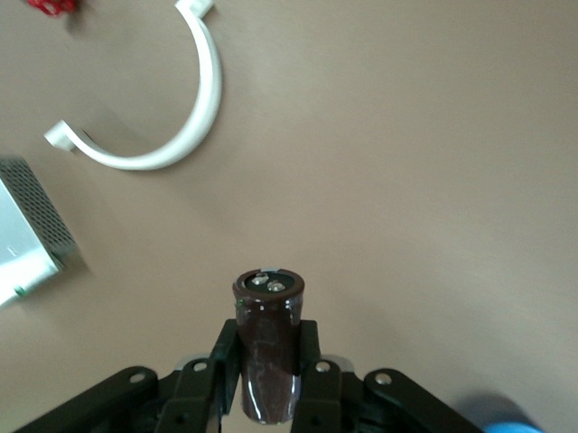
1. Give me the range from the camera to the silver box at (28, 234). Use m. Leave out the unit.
0.324
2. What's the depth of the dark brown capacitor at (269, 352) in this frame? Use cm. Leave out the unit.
13.9
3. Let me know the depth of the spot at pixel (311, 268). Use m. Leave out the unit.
0.329
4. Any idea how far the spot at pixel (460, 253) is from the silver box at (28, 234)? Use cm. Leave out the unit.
39.6
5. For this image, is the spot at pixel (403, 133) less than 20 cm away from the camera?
nope
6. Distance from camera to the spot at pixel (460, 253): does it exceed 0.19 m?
yep
